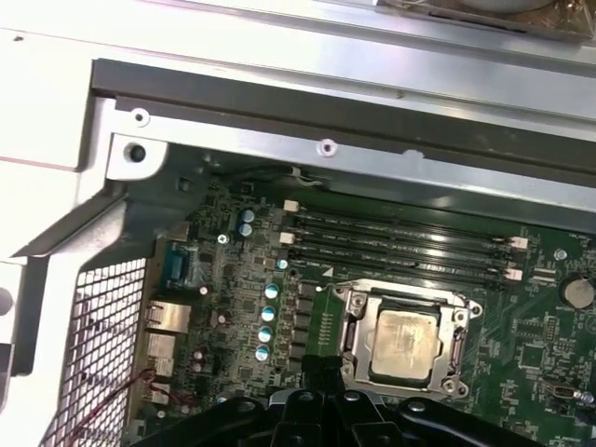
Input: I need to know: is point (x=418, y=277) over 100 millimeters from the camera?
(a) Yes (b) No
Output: a
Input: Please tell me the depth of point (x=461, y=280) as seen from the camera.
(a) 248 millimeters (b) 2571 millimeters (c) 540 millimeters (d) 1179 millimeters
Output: a
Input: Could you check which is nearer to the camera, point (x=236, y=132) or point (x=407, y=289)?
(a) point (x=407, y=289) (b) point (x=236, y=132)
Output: b
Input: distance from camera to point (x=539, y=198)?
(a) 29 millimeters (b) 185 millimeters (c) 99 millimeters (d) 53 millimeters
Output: c
